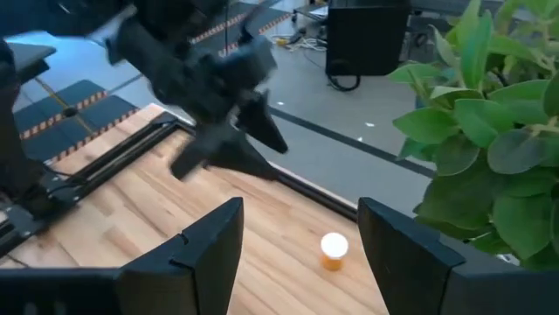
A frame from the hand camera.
How wide must the gripper open to fit around the round white cap?
Answer:
Approximately 4.5 centimeters
Find the depth of the round white cap.
Answer:
Approximately 47.5 centimeters
